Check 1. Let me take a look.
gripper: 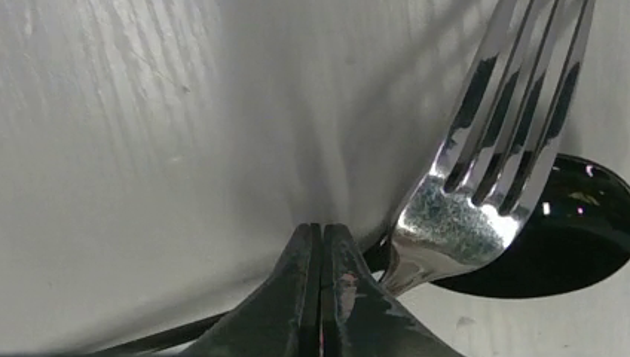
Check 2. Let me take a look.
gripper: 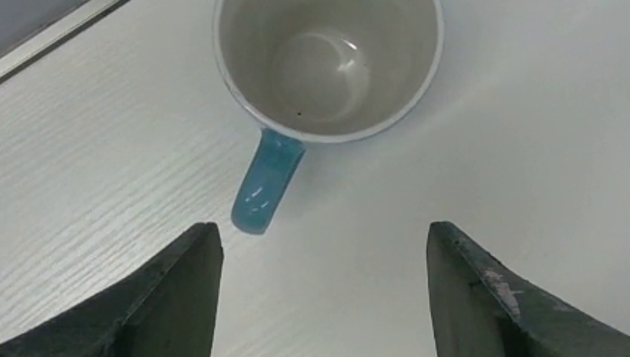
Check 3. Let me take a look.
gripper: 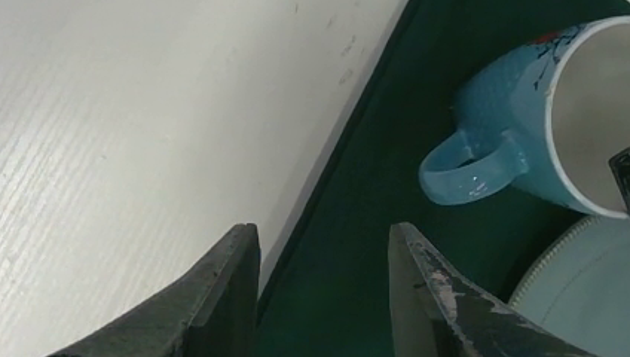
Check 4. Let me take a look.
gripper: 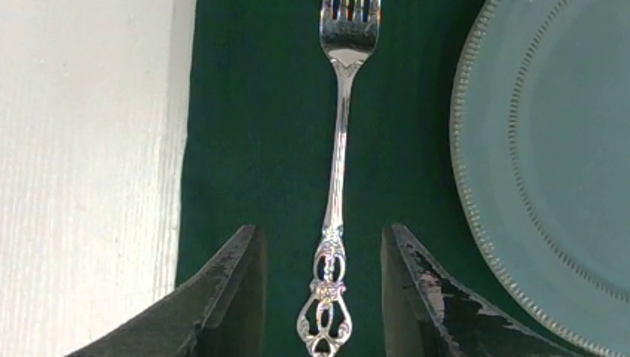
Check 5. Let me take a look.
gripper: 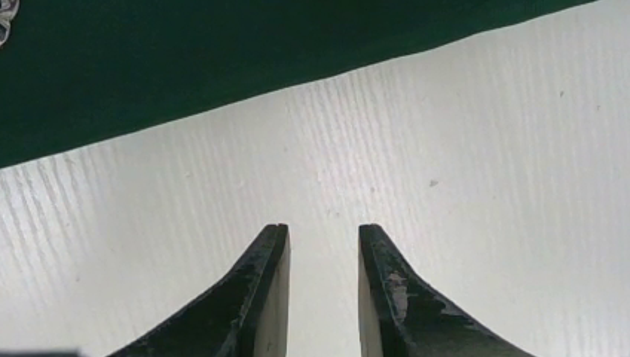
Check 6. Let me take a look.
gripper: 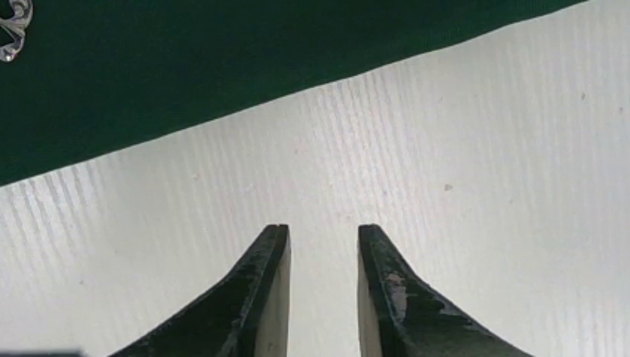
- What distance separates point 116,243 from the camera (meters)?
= 0.240
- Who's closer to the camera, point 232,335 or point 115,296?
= point 232,335
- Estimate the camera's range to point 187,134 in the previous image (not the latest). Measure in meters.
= 0.242
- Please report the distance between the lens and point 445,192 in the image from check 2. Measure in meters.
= 0.328
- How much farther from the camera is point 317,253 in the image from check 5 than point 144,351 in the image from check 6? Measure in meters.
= 0.187
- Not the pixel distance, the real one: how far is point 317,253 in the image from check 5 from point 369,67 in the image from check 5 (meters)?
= 0.079
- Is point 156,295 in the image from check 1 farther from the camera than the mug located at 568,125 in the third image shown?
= nope
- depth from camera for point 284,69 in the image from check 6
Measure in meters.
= 0.228
